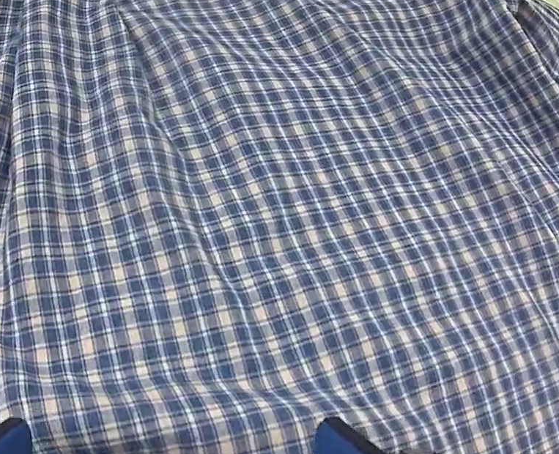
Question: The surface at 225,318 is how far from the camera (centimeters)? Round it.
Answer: 20 centimeters

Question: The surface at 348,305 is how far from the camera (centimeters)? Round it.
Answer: 22 centimeters

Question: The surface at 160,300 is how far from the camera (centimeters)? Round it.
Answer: 20 centimeters

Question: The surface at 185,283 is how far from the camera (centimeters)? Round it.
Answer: 20 centimeters

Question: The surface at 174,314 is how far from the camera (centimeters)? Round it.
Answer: 20 centimeters

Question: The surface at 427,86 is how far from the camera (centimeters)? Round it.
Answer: 29 centimeters

